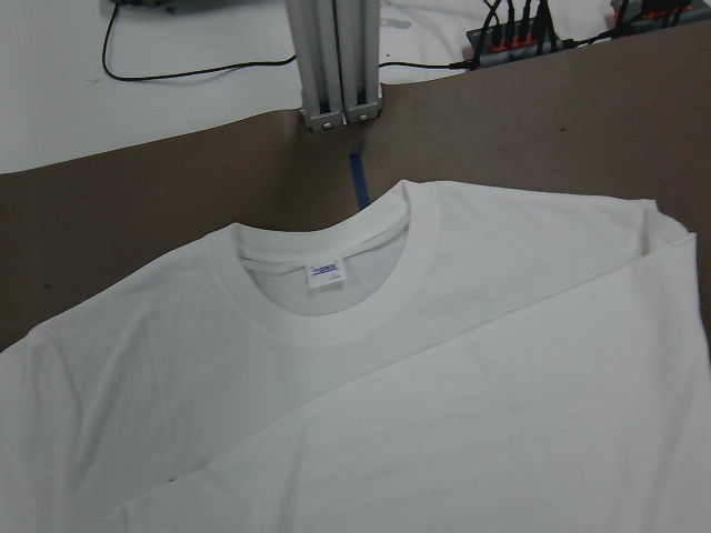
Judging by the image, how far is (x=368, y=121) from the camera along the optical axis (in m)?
0.48

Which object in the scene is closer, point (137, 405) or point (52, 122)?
point (137, 405)

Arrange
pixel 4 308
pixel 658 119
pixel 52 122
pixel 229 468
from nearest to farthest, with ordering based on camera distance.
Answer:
pixel 229 468 < pixel 4 308 < pixel 658 119 < pixel 52 122

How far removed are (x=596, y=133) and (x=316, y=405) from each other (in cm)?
34.7

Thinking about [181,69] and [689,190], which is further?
[181,69]

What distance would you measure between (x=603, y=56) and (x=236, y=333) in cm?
42.8

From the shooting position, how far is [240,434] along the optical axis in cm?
40.7

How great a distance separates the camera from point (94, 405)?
41.6 cm

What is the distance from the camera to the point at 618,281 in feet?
1.42

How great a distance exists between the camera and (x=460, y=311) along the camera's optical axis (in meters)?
0.43

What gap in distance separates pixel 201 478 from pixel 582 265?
35.5 cm

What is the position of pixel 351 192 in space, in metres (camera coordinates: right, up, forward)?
(-0.005, 0.065, 0.460)

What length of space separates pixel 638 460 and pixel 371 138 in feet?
1.13

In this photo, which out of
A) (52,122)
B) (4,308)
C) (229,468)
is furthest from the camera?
(52,122)

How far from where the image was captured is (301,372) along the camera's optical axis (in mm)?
419

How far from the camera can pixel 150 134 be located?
597 mm

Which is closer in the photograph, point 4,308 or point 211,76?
point 4,308

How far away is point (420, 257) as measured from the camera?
442 mm

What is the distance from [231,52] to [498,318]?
44.9cm

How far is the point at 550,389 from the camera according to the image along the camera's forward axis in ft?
1.35

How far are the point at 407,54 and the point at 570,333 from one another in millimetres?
380

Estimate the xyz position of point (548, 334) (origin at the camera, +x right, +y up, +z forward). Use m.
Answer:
(0.157, -0.058, 0.422)

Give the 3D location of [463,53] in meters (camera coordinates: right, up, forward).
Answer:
(0.128, 0.252, 0.613)
